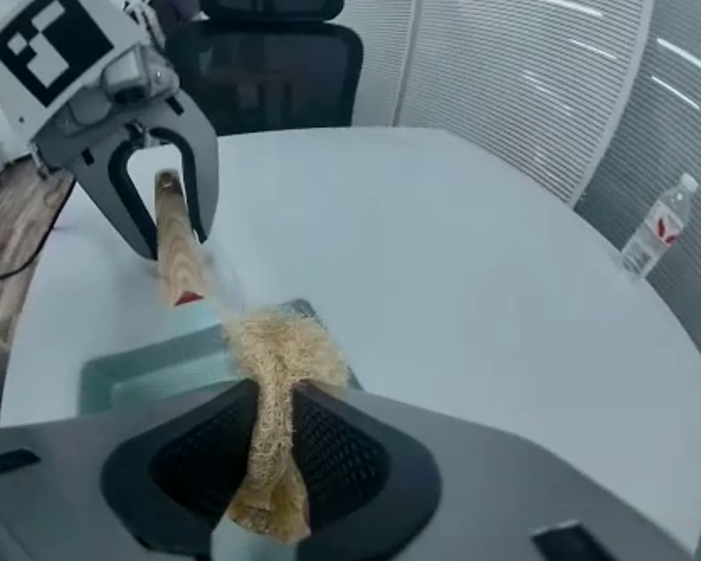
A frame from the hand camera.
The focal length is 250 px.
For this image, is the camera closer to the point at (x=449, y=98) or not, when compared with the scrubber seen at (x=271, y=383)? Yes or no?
no

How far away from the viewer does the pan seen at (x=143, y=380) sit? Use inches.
5.0 inches

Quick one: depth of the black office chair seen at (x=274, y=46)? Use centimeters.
40.9 centimeters

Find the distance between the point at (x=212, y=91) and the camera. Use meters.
0.404 meters

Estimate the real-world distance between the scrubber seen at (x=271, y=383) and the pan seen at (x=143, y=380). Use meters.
0.105 meters

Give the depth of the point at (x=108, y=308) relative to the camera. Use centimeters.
15.2 centimeters

